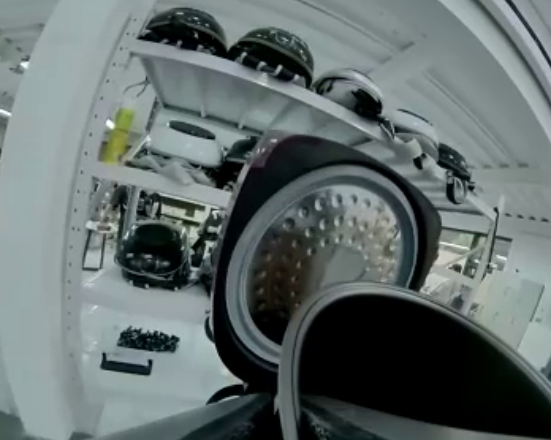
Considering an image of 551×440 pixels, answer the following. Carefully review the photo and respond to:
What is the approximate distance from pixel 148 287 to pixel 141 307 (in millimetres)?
112

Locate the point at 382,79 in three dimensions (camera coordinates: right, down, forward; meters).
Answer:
(0.836, -1.160, 1.796)

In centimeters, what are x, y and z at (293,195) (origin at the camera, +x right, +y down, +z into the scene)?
(1.5, -2.1, 20.3)

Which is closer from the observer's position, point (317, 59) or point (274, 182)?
point (274, 182)

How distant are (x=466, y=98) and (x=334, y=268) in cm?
237.8

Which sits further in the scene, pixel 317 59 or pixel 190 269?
pixel 317 59

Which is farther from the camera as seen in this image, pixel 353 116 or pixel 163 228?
pixel 163 228

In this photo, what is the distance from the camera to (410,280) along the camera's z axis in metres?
0.280

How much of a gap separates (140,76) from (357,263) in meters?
1.173

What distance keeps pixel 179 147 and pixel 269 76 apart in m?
0.374

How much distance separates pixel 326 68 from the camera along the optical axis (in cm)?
211.0

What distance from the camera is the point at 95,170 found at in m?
0.663

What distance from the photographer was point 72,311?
2.121 ft

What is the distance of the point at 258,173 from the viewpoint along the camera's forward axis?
18.2 cm

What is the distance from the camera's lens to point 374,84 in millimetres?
930

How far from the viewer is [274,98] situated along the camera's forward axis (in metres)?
0.888

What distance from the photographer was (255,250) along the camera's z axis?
204 mm

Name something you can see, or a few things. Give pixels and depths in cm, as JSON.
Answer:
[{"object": "inner pot", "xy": [434, 367], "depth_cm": 12.6}, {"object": "silver dotted lid", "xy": [331, 249], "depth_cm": 23.8}]
